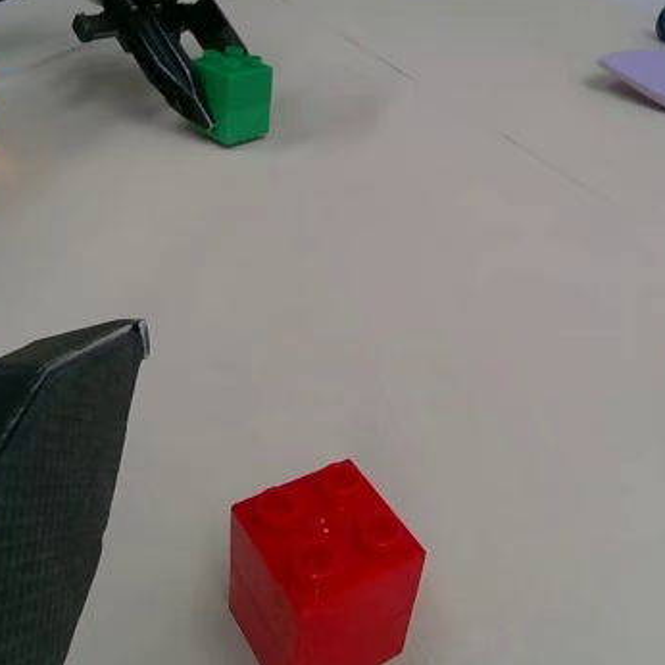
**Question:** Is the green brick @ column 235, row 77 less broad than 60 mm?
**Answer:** Yep

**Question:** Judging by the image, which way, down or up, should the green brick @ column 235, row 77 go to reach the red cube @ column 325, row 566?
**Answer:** down

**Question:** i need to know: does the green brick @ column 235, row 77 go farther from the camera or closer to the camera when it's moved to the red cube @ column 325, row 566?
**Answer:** closer

